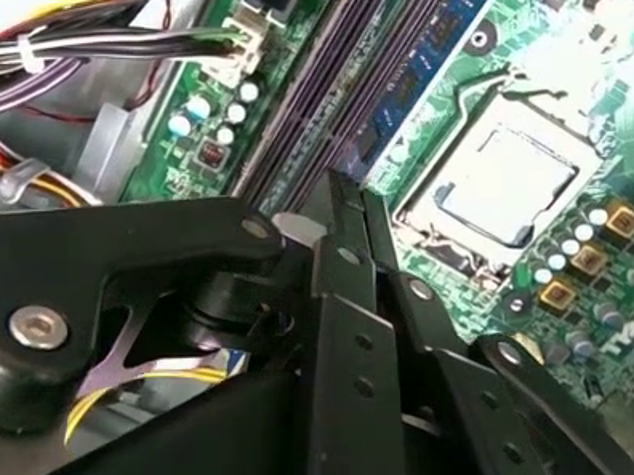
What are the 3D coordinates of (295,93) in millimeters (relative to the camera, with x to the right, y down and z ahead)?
(-7, -48, 211)

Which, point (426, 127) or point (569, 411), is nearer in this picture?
point (569, 411)

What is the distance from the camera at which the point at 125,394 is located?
0.987ft

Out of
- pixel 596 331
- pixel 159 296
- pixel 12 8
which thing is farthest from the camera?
pixel 596 331

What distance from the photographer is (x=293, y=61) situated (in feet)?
0.70

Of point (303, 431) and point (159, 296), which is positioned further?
point (159, 296)

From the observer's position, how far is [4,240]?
83 millimetres

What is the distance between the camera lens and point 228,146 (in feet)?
0.74

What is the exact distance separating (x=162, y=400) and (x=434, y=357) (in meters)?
0.23

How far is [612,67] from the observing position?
0.21 meters

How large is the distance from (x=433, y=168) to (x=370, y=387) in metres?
0.15

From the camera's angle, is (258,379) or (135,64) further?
(135,64)

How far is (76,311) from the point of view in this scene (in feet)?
0.26

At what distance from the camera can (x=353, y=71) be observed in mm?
213

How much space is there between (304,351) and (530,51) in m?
0.16

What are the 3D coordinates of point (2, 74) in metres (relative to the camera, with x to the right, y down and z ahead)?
(-0.086, -0.045, 0.170)

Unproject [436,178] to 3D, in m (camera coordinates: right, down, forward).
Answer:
(0.043, -0.021, 0.230)

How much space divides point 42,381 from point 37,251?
0.073 feet

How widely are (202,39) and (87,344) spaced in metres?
0.13

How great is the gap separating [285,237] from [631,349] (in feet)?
0.64

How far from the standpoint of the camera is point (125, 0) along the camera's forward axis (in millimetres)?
162

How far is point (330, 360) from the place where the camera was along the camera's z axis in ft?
0.28

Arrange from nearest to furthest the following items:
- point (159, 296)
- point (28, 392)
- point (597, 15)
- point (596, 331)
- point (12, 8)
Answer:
point (28, 392) < point (159, 296) < point (597, 15) < point (12, 8) < point (596, 331)
